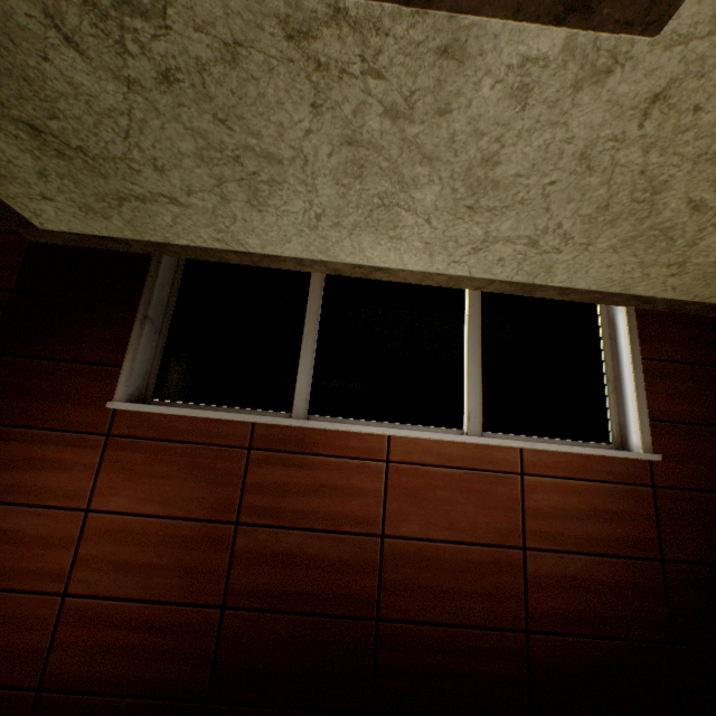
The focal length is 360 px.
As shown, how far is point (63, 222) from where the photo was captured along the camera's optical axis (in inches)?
102

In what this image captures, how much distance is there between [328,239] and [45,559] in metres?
2.81

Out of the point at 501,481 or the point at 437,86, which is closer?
the point at 437,86

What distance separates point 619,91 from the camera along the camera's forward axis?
1379 mm

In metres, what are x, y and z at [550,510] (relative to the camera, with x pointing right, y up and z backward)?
(1.40, -1.11, -2.59)

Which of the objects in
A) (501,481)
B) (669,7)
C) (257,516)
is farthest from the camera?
(501,481)

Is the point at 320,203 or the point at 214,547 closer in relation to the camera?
the point at 320,203

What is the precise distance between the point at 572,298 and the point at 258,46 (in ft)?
9.20

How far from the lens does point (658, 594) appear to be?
2.49m

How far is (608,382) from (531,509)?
1330 millimetres

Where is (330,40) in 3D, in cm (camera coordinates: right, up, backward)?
(-10, 115, -130)

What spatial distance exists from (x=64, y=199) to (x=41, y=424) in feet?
5.10

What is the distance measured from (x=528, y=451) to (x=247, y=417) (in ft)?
6.85

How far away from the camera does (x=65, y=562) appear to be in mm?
2326

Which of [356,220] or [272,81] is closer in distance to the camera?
[272,81]

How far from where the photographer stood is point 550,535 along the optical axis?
100 inches

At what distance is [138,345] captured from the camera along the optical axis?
271 cm

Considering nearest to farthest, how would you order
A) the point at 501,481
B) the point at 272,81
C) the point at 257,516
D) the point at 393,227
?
the point at 272,81
the point at 393,227
the point at 257,516
the point at 501,481

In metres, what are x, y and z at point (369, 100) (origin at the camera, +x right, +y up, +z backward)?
(0.05, 1.08, -1.50)

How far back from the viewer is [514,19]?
3.91ft

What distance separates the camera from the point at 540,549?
2.52 metres

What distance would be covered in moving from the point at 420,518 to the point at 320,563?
2.44 feet

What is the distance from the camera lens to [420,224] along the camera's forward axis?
7.39 ft
